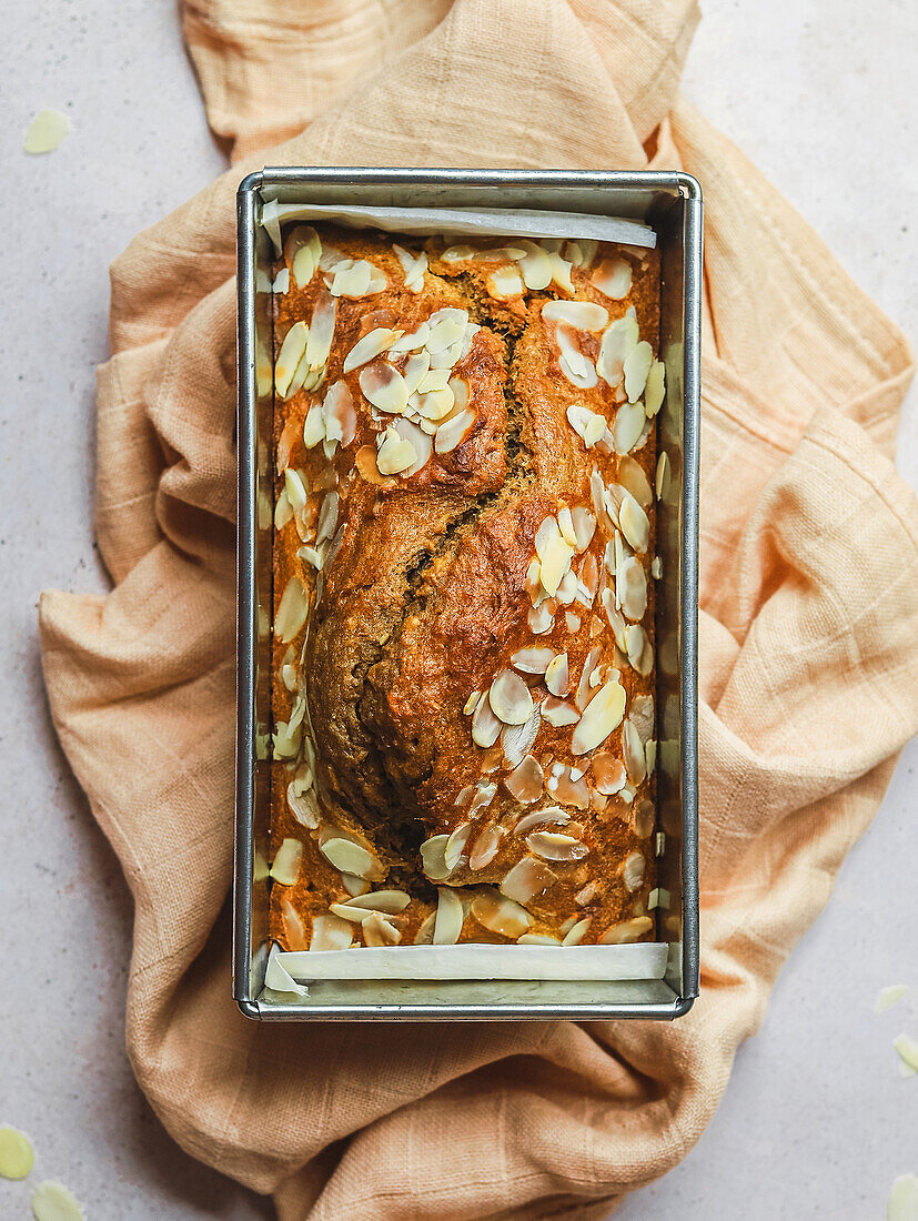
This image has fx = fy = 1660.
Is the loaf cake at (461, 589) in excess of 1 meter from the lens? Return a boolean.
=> false
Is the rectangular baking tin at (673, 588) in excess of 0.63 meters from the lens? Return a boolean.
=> false
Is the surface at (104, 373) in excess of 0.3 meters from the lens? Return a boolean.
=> true
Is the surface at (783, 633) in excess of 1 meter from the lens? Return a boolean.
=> false
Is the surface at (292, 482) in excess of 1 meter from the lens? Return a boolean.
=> false
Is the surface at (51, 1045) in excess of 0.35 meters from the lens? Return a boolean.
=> true
